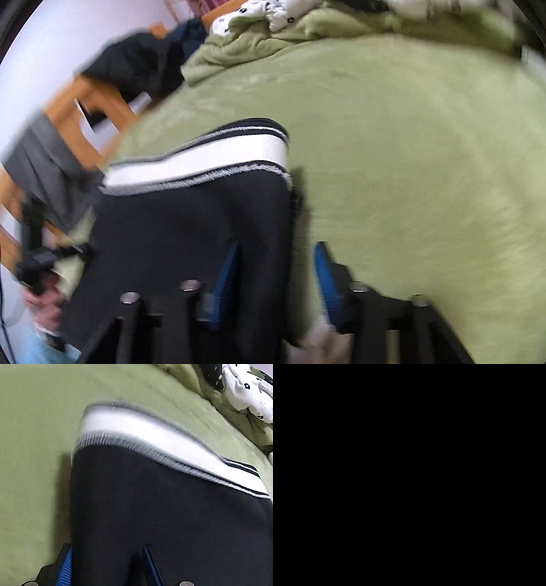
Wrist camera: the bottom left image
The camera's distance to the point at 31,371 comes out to 0.277 m.
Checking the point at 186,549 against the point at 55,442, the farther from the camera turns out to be the point at 55,442.
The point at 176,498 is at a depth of 0.170 m.
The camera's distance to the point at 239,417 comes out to 0.722 m.
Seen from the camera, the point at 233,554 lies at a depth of 0.171 m.
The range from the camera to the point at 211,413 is 0.616 m.
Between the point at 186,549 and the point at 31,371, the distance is 0.351 m.
